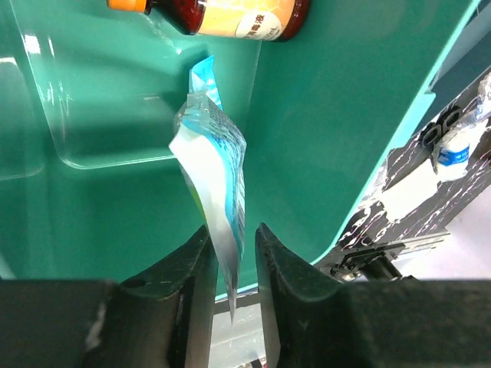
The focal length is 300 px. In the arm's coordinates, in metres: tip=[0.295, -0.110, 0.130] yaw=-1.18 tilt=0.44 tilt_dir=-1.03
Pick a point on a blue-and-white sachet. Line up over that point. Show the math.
Blue-and-white sachet: pixel (219, 172)
Where the gripper would land: (174, 112)
Error right in the image ≈ -0.012 m (measured parallel to the ground, though from here the point appears right of the landing spot)
Error up in the image ≈ 0.050 m (measured parallel to the ground, though from here the point appears below the landing spot)
Image right, in the arm's axes = (cos(yaw), sin(yaw)) = (cos(-1.18), sin(-1.18)) = (0.381, -0.925)
Image up, in the arm's axes = (-sin(yaw), cos(yaw)) = (0.925, 0.381)
Move = error right × image right + error up × image up = -0.012 × (0.381, -0.925) + 0.050 × (0.925, 0.381) = (0.042, 0.030) m
Target = tip + move = (0.295, -0.110) + (0.042, 0.030) = (0.337, -0.080) m
Distance to move = √(0.042² + 0.030²) = 0.052 m
Already lined up (within 0.02 m)? 0.052 ≥ 0.02, so no
